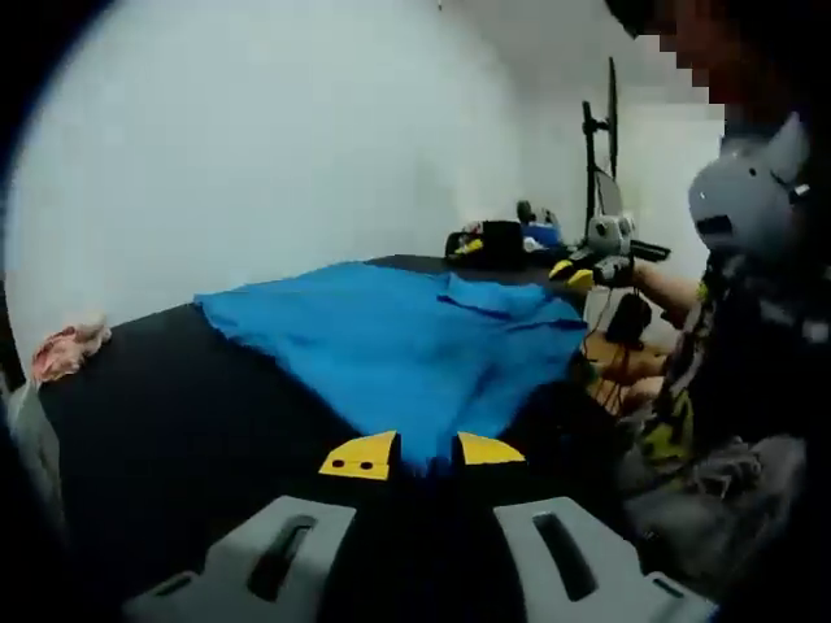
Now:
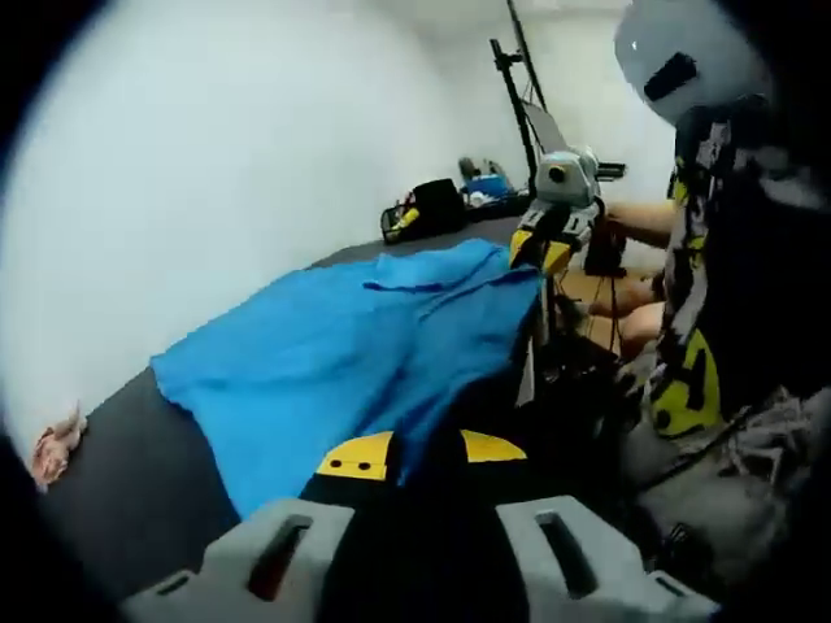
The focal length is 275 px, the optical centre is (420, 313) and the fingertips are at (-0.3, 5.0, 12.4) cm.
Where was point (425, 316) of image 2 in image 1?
[493, 336]
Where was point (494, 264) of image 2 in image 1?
[550, 309]
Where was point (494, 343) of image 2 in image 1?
[555, 365]
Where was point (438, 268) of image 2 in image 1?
[503, 300]
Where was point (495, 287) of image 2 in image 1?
[551, 328]
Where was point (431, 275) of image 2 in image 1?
[498, 305]
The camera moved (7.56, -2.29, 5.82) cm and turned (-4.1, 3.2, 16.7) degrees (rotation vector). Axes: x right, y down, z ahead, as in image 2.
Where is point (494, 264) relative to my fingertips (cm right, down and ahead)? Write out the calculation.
In image 1: (550, 309)
Lens distortion: too large to triangulate
Estimated depth ≈ 33.6 cm
Right of the camera ≈ 9.3 cm
Down from the camera ≈ -6.2 cm
Offset = (right, down, depth) − fingertips = (9.3, -6.2, 33.6) − (-0.3, 5.0, 12.4) = (9.6, -11.2, 21.2) cm
If I closed now, would that point be between the fingertips? no
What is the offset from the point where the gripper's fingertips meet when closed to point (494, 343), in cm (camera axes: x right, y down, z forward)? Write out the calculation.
In image 1: (555, 365)
Lens distortion: too large to triangulate
Estimated depth ≈ 17.7 cm
Right of the camera ≈ 4.9 cm
Down from the camera ≈ 2.0 cm
Offset = (right, down, depth) − fingertips = (4.9, 2.0, 17.7) − (-0.3, 5.0, 12.4) = (5.2, -3.0, 5.3) cm
If I closed now, would that point be between the fingertips? no
